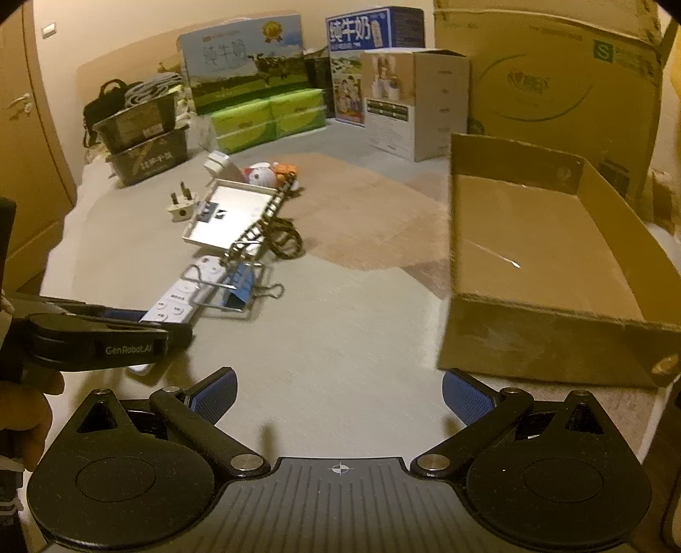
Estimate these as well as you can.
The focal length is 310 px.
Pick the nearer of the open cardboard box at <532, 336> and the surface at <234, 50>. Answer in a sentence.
Between the open cardboard box at <532, 336> and the surface at <234, 50>, the one more in the foreground is the open cardboard box at <532, 336>.

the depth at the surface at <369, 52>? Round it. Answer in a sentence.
From where the picture was taken, the surface at <369, 52> is about 41 centimetres away.

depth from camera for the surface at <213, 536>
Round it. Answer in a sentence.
The photo places the surface at <213, 536> at a depth of 4 centimetres.

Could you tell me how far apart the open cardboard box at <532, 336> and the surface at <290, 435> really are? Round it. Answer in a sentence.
The 3D distance between the open cardboard box at <532, 336> and the surface at <290, 435> comes to 15 centimetres.

